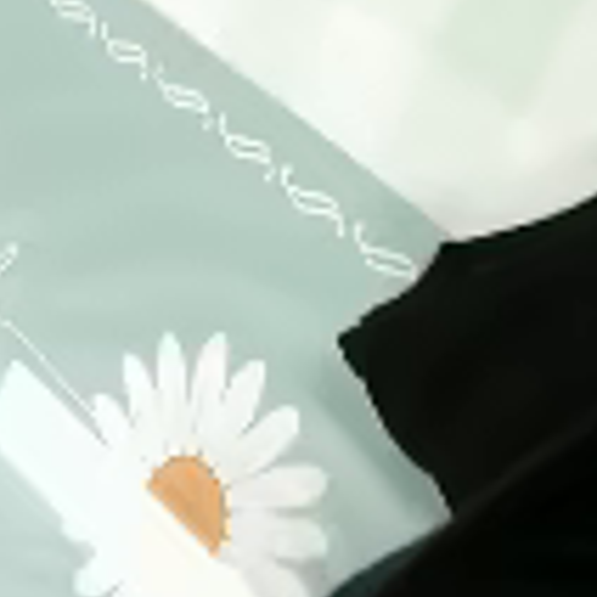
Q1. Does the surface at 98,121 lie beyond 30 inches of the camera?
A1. no

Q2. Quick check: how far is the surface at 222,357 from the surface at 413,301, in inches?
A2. Best guess: 3.3 inches.

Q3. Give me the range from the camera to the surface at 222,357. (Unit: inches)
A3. That's 17.2 inches.

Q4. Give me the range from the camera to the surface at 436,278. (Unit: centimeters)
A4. Approximately 37.9 centimeters.

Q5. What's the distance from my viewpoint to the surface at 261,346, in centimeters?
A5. Somewhere near 42.7 centimeters.

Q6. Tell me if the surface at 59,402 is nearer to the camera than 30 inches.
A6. yes

